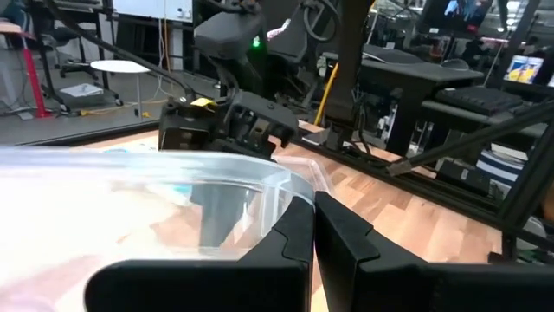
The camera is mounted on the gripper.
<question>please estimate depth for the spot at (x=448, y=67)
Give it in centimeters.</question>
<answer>The depth is 110.9 centimeters.</answer>
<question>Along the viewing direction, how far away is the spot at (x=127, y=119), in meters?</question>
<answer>About 2.824 meters.</answer>
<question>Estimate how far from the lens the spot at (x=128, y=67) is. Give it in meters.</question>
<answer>About 2.012 meters from the camera.</answer>
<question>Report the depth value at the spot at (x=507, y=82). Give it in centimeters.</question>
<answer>It's roughly 248.9 centimeters from the lens.</answer>
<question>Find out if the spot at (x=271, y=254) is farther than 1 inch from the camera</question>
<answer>yes</answer>
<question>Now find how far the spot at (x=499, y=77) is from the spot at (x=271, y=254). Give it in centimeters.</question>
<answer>Just about 326.4 centimeters.</answer>
